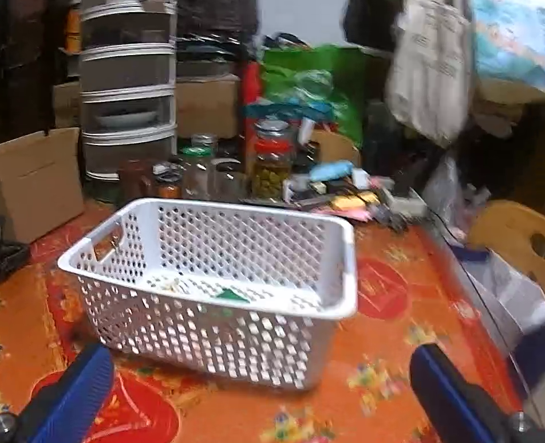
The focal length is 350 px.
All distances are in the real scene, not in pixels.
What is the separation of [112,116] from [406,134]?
1.022m

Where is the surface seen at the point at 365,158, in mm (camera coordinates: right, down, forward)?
(355, -243, 1301)

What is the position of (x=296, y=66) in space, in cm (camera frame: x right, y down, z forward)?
(9.0, -56.8, 120.4)

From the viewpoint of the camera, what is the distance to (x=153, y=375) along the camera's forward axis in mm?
355

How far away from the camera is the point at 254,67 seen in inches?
50.38

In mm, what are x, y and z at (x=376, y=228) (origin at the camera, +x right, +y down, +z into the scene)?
(228, 13, 749)

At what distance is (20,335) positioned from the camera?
1.229 ft

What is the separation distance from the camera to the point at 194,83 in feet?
3.648

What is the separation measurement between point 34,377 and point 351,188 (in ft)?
2.419

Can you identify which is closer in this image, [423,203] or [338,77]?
[423,203]

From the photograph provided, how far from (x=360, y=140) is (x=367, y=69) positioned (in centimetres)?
30.1

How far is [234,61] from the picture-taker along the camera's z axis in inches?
44.56

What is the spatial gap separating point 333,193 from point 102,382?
733mm

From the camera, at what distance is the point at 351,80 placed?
47.25 inches

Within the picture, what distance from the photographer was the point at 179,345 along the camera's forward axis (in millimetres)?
331

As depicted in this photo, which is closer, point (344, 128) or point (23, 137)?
point (23, 137)

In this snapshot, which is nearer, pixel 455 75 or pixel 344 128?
pixel 455 75

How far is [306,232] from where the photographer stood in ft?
1.555

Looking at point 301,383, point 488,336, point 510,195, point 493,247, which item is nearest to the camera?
point 301,383

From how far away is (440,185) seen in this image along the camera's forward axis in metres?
0.940

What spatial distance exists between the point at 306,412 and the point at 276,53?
1229mm

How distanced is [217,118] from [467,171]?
0.840 m

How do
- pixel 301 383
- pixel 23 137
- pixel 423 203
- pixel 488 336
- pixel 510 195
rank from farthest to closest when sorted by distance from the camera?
1. pixel 510 195
2. pixel 423 203
3. pixel 23 137
4. pixel 488 336
5. pixel 301 383
